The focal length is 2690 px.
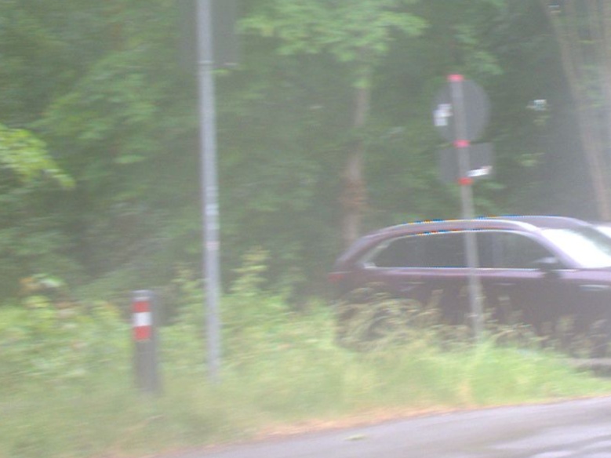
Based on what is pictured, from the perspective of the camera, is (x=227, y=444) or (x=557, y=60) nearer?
(x=227, y=444)

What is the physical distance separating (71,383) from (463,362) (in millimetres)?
4340

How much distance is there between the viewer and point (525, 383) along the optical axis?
871 inches

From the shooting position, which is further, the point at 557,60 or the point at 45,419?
the point at 557,60

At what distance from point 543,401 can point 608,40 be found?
103 ft

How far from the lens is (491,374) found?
2160 centimetres

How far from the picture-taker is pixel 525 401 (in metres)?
21.4

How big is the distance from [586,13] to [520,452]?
3433cm

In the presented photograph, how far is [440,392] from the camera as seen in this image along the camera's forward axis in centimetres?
2071

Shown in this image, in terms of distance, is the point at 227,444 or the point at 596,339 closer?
the point at 227,444

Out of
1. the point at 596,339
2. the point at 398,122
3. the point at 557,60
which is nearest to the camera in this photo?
the point at 596,339

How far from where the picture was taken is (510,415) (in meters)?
20.0

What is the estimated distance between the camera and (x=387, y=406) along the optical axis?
1990 cm

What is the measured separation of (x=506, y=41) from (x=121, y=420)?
122 feet

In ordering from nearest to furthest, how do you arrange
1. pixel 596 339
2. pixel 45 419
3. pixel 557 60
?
pixel 45 419 → pixel 596 339 → pixel 557 60

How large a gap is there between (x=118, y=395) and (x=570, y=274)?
1004cm

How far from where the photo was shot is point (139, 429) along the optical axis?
675 inches

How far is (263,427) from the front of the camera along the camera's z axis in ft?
59.8

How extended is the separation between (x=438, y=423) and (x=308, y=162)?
23814 millimetres

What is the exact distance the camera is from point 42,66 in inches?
2130

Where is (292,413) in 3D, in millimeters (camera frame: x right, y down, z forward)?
(-89, 1302, 19111)

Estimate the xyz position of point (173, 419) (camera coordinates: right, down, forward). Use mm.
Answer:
(-848, 1216, 17356)

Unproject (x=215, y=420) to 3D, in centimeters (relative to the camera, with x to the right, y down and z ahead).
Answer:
(-60, 126, 1775)
